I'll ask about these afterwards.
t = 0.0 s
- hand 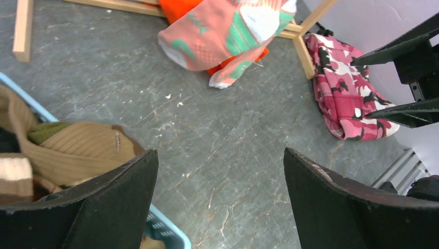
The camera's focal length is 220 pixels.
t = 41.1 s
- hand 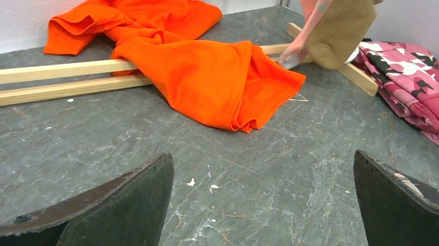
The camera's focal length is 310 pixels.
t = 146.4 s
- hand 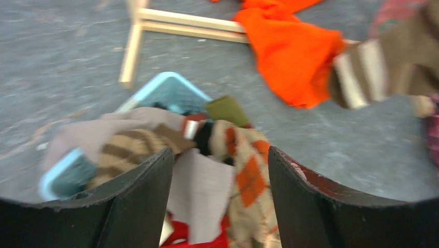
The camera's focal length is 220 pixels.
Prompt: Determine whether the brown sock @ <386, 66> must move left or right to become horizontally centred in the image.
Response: left

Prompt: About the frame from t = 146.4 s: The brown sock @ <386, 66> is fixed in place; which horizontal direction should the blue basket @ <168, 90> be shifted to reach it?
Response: right

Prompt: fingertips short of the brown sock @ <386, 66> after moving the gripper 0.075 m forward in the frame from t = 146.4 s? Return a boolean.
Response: true

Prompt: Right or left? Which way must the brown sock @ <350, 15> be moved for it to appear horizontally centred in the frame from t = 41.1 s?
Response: left

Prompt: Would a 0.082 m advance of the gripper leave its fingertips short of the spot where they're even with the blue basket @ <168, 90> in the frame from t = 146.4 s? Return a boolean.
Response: true

